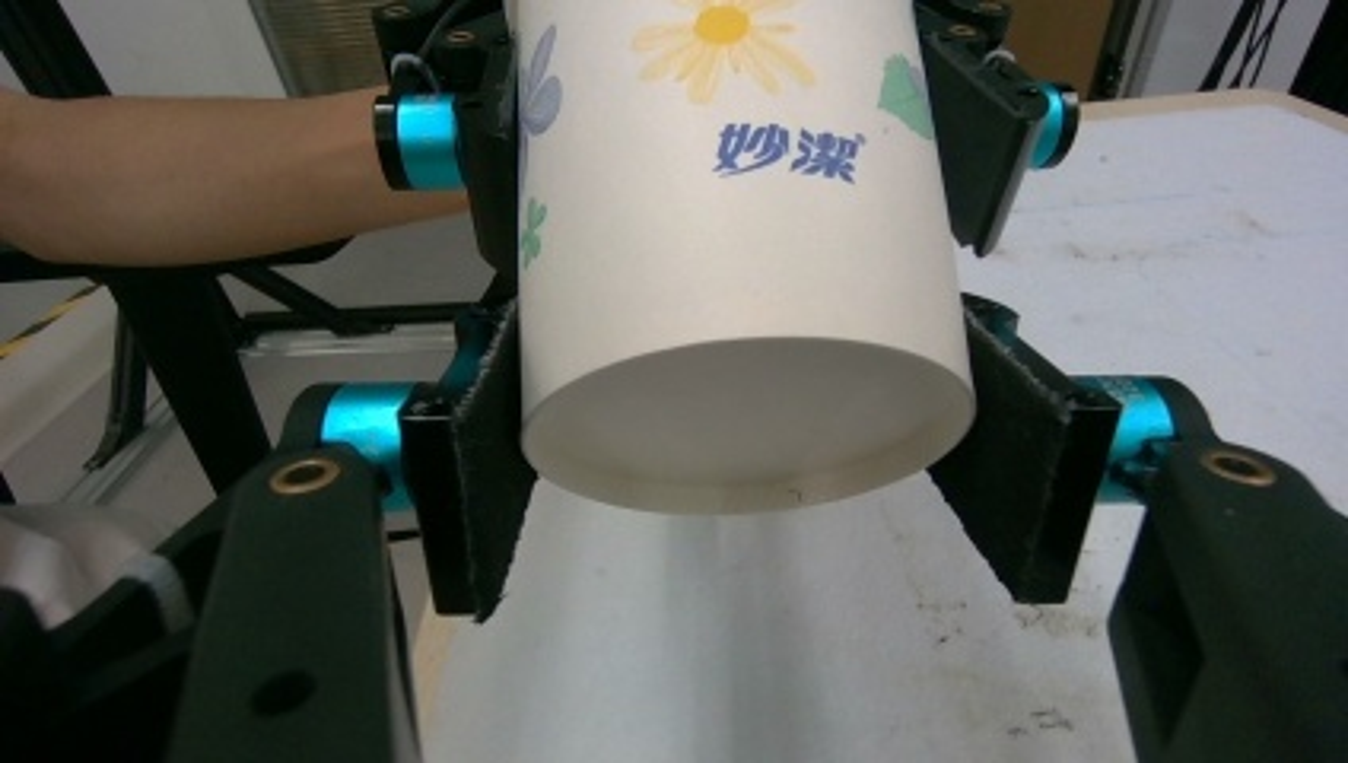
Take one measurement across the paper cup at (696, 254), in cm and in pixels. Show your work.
Actual size ≈ 5.3 cm
Edges: (522, 257), (951, 251)
Size in the image = √((951 − 522)² + (257 − 251)²) = 429 px
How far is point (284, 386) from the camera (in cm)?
151.9
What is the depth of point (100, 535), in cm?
36.9
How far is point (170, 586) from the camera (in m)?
0.068
